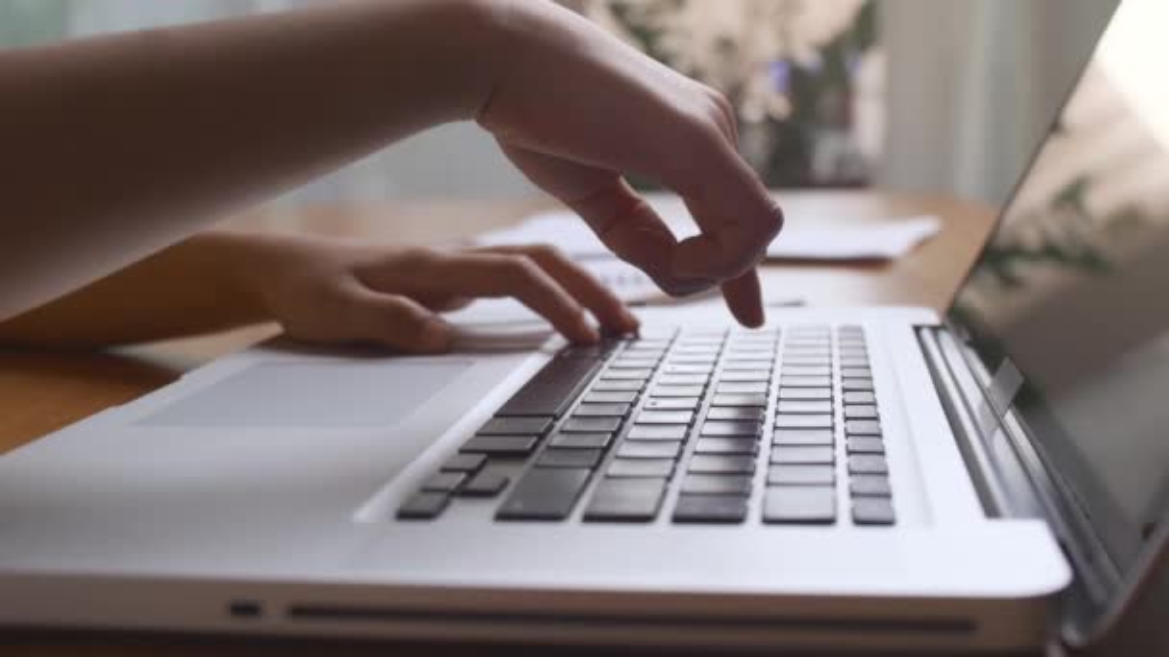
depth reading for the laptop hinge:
44.5 cm
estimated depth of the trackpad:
53.9 cm
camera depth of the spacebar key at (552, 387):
52.2 cm
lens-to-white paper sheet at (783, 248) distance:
88.3 cm
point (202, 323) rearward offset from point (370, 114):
19.4 cm
